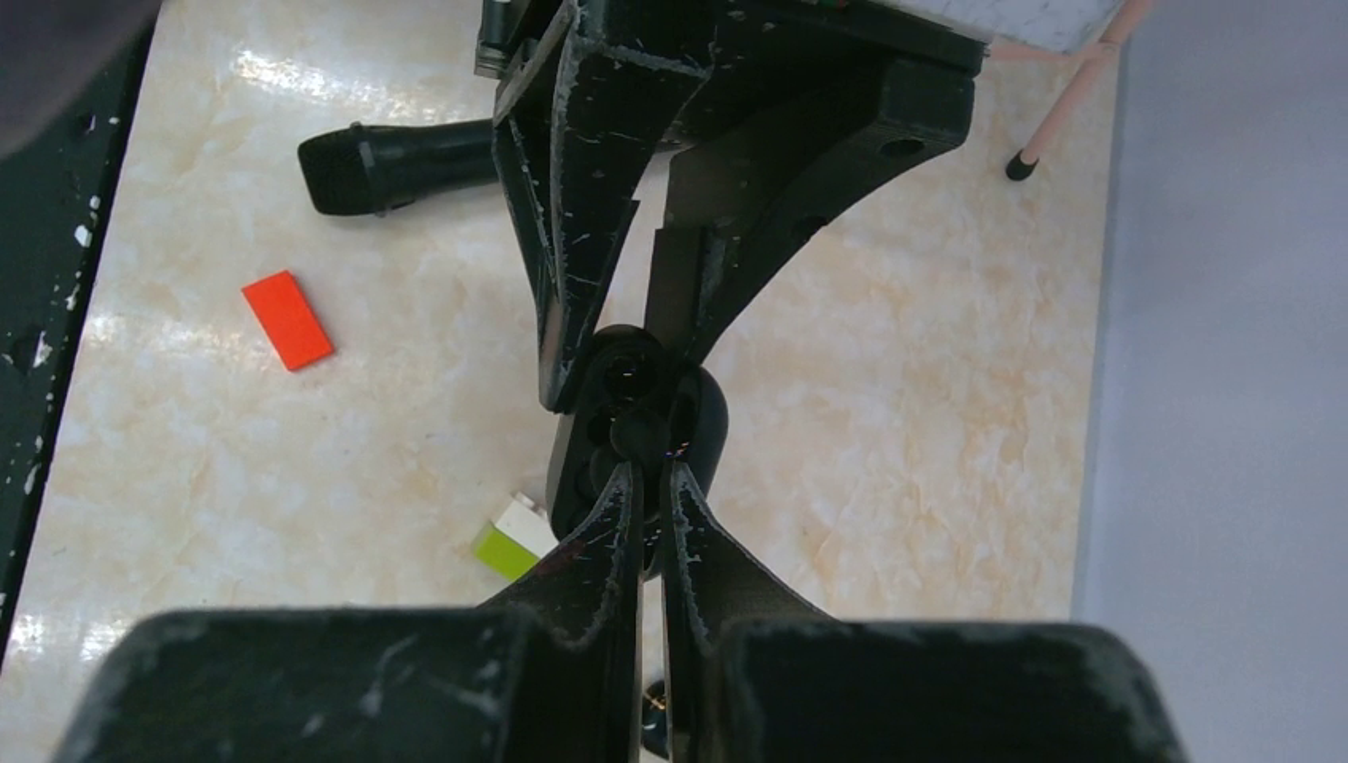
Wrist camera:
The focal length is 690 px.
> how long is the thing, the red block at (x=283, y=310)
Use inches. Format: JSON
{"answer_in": 2.0}
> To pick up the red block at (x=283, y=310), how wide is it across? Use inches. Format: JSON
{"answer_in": 1.0}
